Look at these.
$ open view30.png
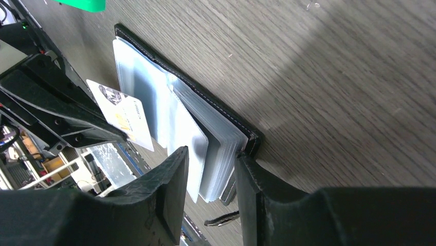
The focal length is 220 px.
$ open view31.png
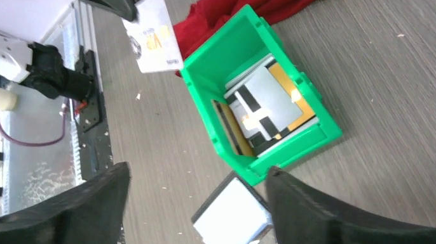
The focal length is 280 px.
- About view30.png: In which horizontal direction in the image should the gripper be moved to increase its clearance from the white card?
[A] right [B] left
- A
